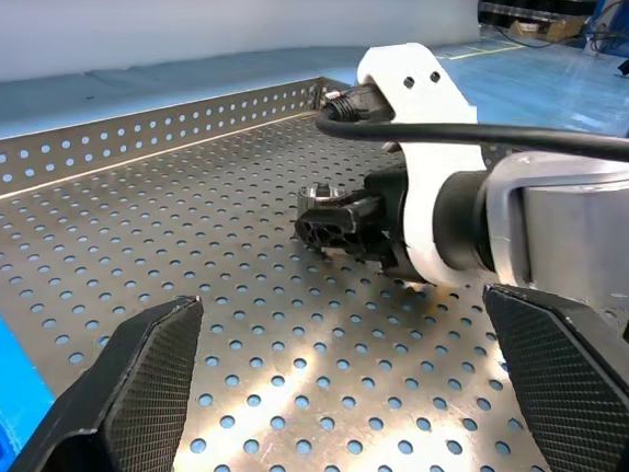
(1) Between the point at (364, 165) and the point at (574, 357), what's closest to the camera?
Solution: the point at (574, 357)
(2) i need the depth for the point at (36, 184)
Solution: 33.3 cm
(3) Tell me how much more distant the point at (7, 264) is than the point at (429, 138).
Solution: 10.1 cm
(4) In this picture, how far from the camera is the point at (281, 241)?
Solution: 31.2 cm
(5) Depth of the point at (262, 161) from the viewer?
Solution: 41.8 cm
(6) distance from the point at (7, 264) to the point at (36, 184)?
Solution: 9.9 cm
